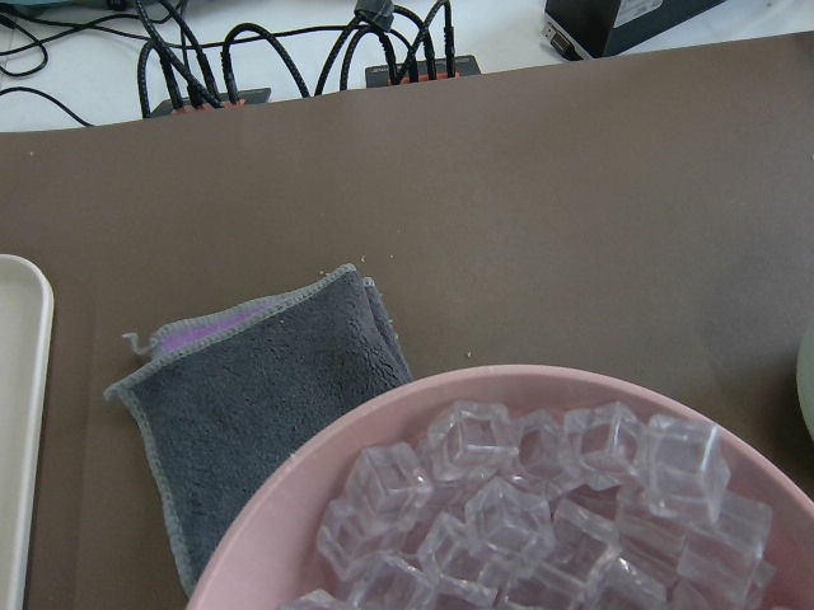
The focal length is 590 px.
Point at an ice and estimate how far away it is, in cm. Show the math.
Position in the image: (603, 435)
Edge pixels: (598, 407), (614, 486)
Apparent span = √((614 − 598)² + (486 − 407)²) = 81 px
Physical span ≈ 2.7 cm
Depth = focal length × physical span / apparent span = 590 × 2.7 / 81 = 19.7 cm
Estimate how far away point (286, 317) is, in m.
0.296
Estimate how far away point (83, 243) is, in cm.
32.9
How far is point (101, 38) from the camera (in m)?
0.547
